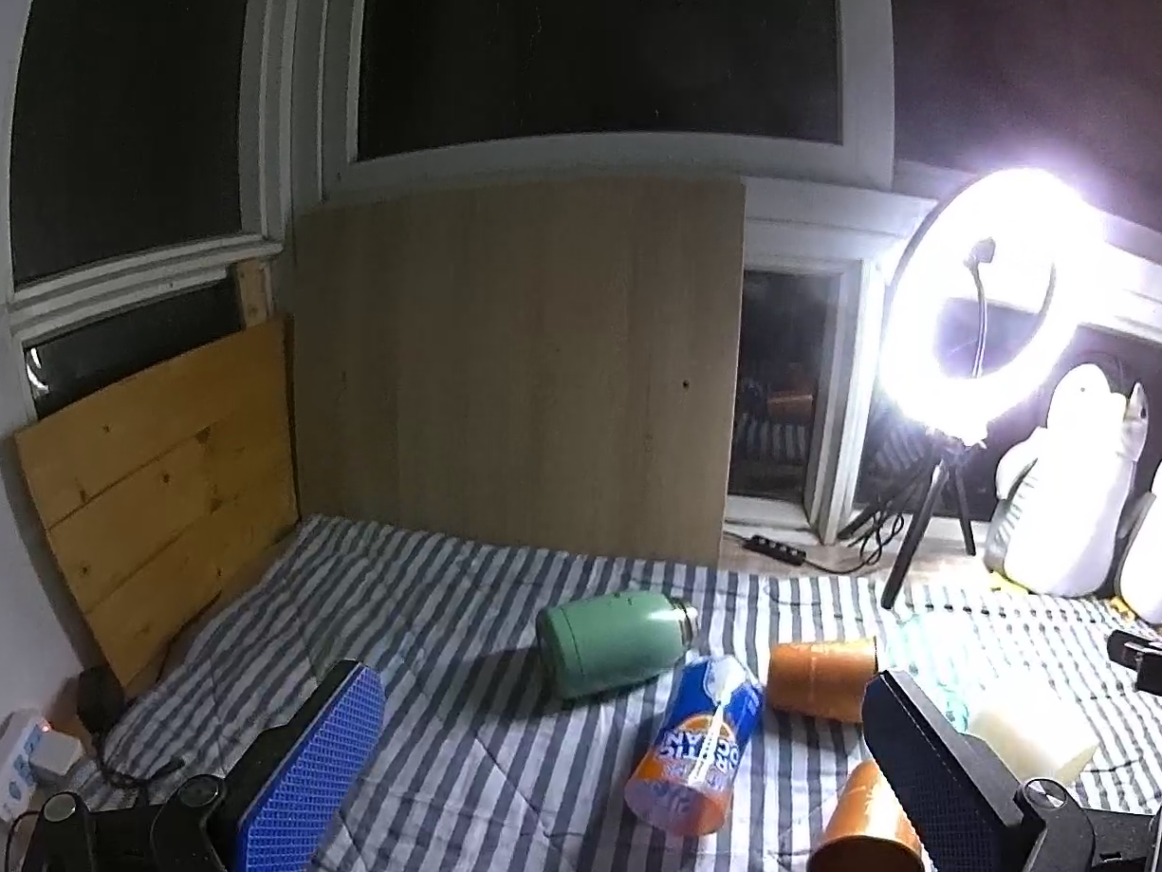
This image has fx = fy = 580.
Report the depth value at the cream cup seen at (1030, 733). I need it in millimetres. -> The cream cup seen at (1030, 733) sits about 323mm away.
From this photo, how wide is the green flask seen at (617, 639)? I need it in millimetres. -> I'd say 80mm.
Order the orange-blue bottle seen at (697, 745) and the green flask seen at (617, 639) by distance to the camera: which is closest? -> the orange-blue bottle
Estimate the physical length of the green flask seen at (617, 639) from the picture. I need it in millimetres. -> Best guess, 130mm.
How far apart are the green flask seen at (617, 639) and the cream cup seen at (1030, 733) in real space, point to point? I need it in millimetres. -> Estimated: 332mm.
